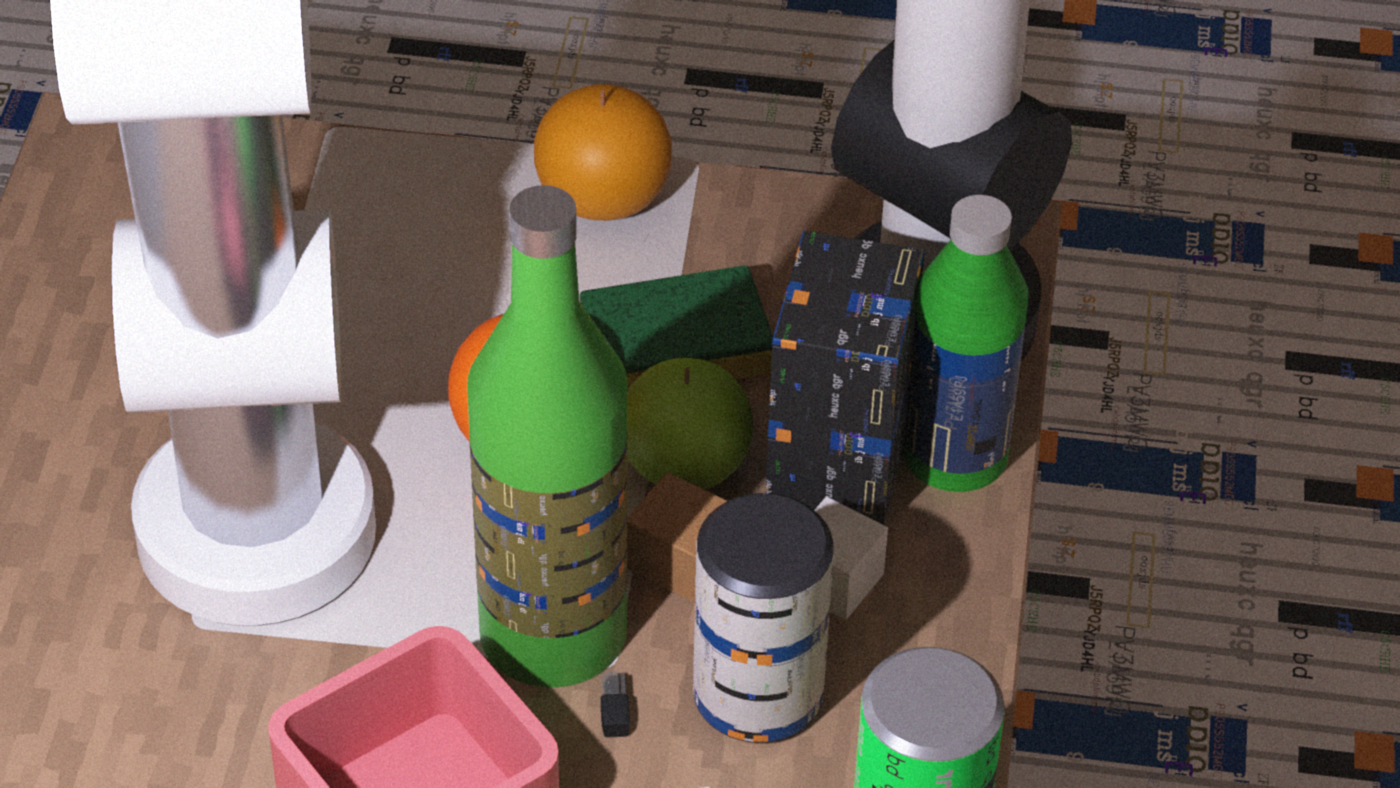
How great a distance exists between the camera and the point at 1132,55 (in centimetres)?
316.0

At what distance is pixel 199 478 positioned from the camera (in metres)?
1.693

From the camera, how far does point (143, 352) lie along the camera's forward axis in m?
1.601

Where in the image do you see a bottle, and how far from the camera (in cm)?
[966,352], 172.3 cm

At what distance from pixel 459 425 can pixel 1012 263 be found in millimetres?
307

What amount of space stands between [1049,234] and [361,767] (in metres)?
0.533

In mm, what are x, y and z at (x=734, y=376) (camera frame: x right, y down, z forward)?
(19, -10, 1851)

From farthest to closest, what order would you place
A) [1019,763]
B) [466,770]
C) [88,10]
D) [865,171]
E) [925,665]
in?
1. [1019,763]
2. [865,171]
3. [466,770]
4. [925,665]
5. [88,10]

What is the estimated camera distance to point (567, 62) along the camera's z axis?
3.140 metres

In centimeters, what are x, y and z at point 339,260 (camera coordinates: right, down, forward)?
(-20.5, -7.6, 191.3)

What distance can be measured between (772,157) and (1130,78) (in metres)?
0.354

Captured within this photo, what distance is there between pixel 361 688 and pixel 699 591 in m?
0.171

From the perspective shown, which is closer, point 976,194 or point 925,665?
point 925,665

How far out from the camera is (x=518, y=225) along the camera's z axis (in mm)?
1506

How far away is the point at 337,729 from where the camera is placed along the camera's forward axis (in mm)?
1646

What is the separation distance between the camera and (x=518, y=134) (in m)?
3.073

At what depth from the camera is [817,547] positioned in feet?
5.299

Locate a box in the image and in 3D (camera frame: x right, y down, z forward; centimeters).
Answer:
(842,372), at (7.2, -1.1, 170.1)

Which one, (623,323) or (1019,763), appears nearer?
(623,323)
